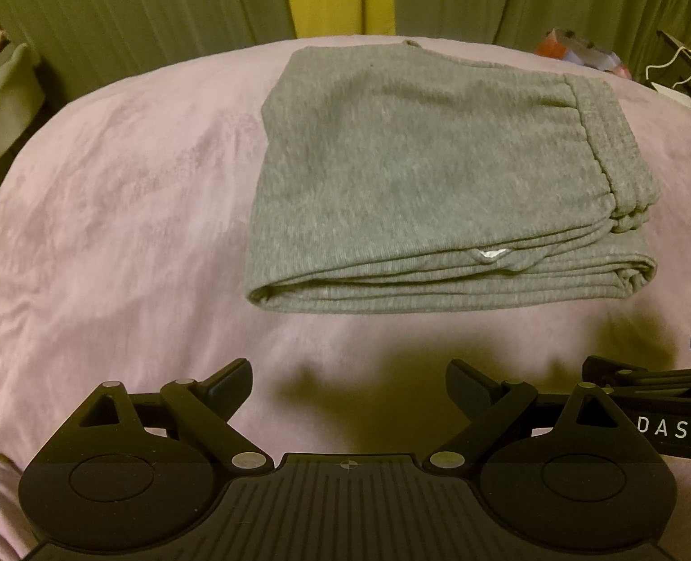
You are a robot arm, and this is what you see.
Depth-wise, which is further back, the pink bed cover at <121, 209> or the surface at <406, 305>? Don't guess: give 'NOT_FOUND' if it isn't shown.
pink bed cover at <121, 209>
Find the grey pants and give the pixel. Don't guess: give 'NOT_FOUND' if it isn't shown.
<428, 177>
